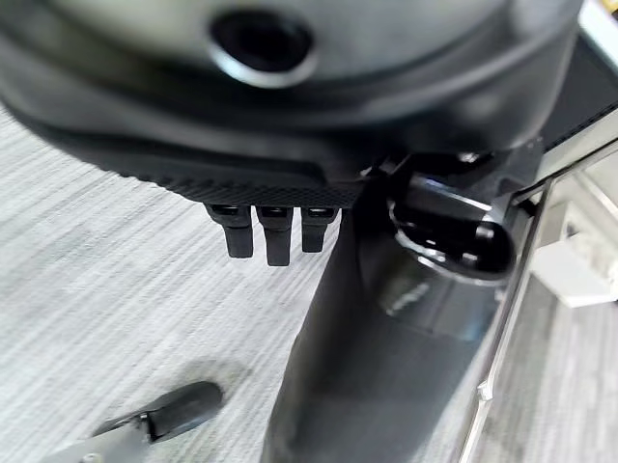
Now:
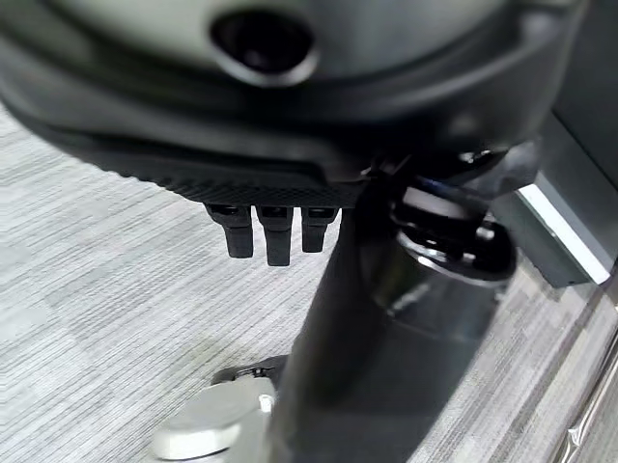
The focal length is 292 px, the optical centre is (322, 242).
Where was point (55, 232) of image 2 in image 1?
out of view
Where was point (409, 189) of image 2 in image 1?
moved
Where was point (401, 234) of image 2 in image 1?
on the gripper
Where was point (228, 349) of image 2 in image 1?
[106, 398]
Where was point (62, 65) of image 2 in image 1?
on the gripper
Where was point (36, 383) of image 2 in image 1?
out of view
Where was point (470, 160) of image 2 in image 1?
on the gripper
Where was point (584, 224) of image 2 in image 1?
hidden
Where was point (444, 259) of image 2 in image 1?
on the gripper
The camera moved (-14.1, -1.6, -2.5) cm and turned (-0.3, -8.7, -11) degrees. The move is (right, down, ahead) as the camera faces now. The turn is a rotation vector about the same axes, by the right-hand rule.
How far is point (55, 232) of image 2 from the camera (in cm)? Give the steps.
Match in image 1: out of view, so can't triangulate
Estimated depth ~ 51.7 cm
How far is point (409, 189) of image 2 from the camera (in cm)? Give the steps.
Match in image 1: it moved, so can't triangulate
Estimated depth ~ 6.6 cm
